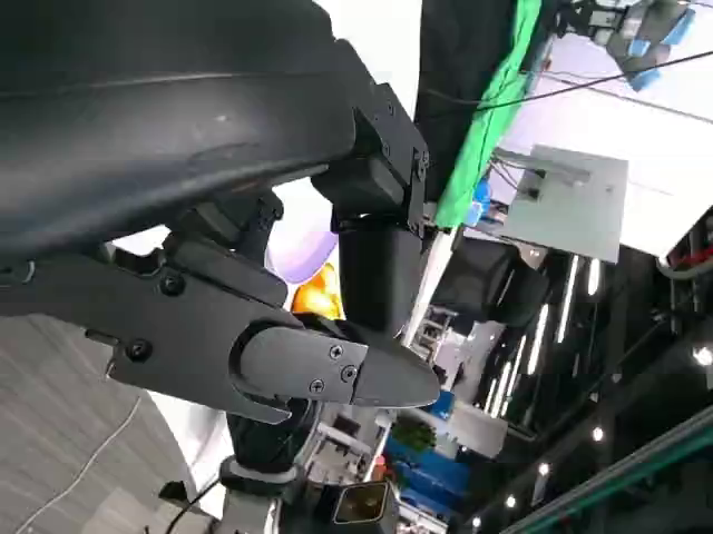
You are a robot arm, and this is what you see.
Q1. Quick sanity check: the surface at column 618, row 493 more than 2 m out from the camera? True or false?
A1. true

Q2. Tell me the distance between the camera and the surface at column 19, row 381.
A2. 1.10 m

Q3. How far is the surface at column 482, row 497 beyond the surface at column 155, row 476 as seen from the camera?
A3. 3.44 m

